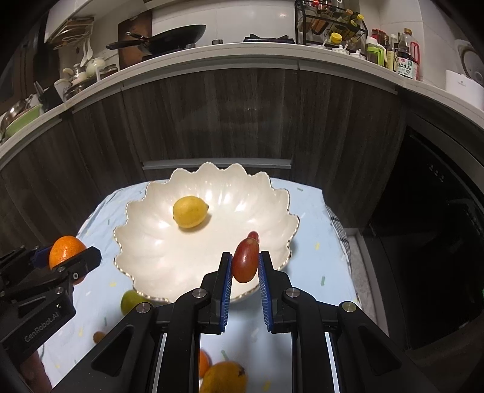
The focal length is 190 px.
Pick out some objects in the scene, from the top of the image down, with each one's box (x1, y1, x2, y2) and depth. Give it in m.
- white scalloped bowl: [114, 163, 299, 302], 0.274 m
- yellow lemon: [173, 196, 209, 228], 0.300 m
- green fruit: [120, 289, 152, 316], 0.189 m

